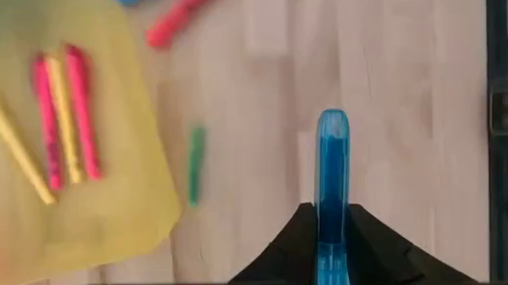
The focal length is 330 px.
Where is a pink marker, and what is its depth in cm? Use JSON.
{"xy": [75, 58], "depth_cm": 31.8}
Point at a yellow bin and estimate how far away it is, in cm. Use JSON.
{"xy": [114, 214], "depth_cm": 34.1}
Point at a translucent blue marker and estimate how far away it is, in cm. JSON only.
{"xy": [331, 281], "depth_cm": 10.4}
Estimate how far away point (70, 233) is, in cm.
34.2
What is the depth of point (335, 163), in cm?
9.8
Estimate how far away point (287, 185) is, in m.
0.338
